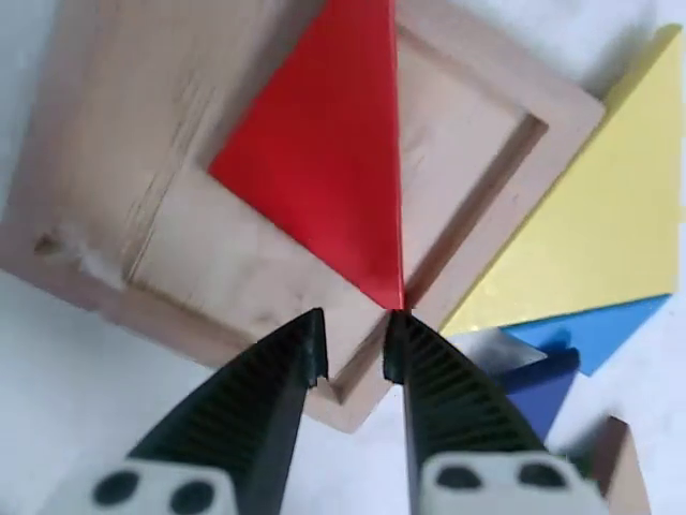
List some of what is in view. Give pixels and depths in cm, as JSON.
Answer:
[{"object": "yellow triangle", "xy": [584, 225], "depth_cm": 13.0}, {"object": "red triangle", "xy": [327, 150], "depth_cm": 12.7}]

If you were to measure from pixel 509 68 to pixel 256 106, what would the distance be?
0.210 ft

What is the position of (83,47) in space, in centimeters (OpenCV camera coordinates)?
(-6.7, -5.2, 12.0)

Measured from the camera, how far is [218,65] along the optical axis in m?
0.12

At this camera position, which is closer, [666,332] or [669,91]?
[669,91]

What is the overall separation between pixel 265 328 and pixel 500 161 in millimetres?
88

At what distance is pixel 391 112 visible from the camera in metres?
0.12

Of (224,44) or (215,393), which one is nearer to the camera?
(215,393)

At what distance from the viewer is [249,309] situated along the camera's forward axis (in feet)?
0.51

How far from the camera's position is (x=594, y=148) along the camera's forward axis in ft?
0.40

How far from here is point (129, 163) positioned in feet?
0.45

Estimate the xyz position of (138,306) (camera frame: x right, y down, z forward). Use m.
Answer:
(-0.066, 0.015, 0.150)

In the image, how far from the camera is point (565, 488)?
7.3cm

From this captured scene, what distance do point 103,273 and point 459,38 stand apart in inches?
4.78

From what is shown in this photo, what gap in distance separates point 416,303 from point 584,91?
71mm

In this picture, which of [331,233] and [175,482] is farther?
[331,233]

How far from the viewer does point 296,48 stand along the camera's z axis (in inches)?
4.59

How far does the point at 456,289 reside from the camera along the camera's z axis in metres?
0.14
